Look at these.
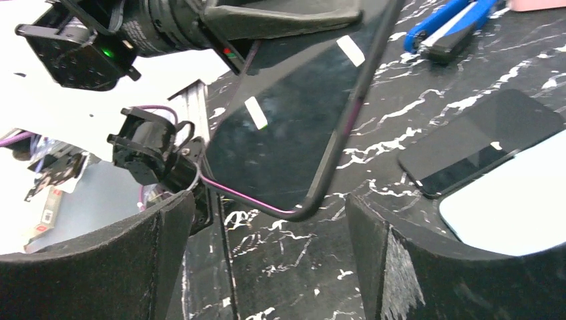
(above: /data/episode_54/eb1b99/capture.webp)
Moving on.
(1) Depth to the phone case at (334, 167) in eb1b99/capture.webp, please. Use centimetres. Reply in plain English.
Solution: The camera is 12.3 cm from the phone case at (334, 167) in eb1b99/capture.webp.
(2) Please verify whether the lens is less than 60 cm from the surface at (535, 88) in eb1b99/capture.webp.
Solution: Yes
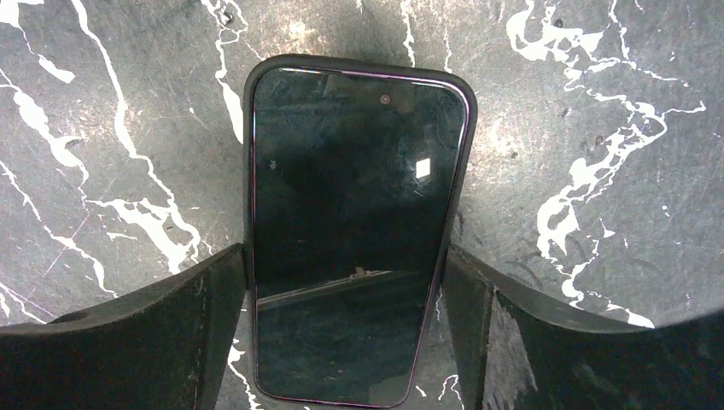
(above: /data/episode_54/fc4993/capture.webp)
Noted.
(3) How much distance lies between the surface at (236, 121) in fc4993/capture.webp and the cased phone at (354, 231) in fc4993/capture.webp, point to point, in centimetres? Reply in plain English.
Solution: Roughly 5.7 cm in a straight line.
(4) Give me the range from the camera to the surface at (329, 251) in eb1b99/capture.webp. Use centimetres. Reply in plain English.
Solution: Roughly 32.0 cm from the viewpoint.
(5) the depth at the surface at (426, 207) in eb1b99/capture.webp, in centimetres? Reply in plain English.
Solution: Looks like 29.8 cm.
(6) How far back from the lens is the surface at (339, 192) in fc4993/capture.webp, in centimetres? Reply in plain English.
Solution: Depth: 12.4 cm.
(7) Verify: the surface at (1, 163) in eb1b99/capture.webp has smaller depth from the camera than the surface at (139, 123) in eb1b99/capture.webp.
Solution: No
